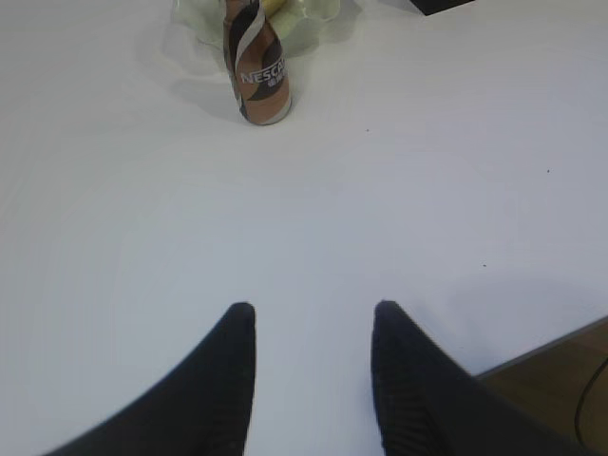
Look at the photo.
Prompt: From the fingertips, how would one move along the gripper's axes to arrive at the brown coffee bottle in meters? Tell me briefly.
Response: That's 0.051 m to the left, 0.051 m up and 0.354 m forward.

